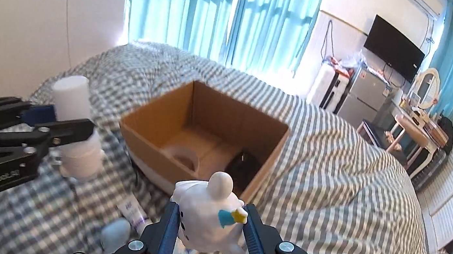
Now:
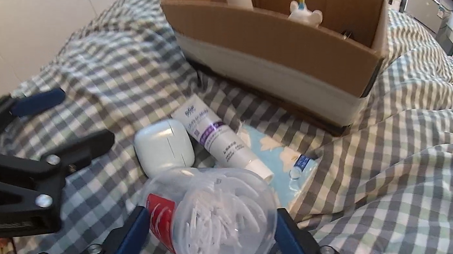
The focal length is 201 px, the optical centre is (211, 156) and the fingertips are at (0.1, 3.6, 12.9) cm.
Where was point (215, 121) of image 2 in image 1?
[143, 216]
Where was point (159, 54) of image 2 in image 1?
[114, 155]
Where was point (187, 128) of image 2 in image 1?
[127, 218]
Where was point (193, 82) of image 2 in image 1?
[132, 182]
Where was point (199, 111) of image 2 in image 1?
[134, 207]
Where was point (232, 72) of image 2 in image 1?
[157, 183]
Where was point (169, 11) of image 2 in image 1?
[123, 131]
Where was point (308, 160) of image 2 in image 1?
[192, 249]
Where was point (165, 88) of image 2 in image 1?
[114, 184]
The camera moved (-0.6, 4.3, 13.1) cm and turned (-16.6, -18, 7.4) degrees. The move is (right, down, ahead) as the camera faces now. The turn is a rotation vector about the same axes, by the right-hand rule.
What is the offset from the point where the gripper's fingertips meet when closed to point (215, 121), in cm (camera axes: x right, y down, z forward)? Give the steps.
Same point in image 1: (143, 216)
Lens distortion: too large to triangulate
Depth ≈ 17.1 cm
Right of the camera = (x − centre x) × depth / focal length = (215 − 211) × 17.1 / 201 = 0.3 cm
Down from the camera = (y − centre y) × depth / focal length = (121 − 156) × 17.1 / 201 = -3.0 cm
Offset = (right, down, depth) − fingertips = (0.3, -3.0, 17.1) − (0.1, 3.6, 12.9) = (0.2, -6.6, 4.2) cm
Between the fingers? no
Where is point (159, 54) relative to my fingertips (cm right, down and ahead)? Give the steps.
Same point in image 1: (114, 155)
Lens distortion: too large to triangulate
Depth ≈ 23.2 cm
Right of the camera ≈ -6.7 cm
Down from the camera ≈ -13.3 cm
Offset = (right, down, depth) − fingertips = (-6.7, -13.3, 23.2) − (0.1, 3.6, 12.9) = (-6.8, -16.9, 10.3) cm
Between the fingers? no
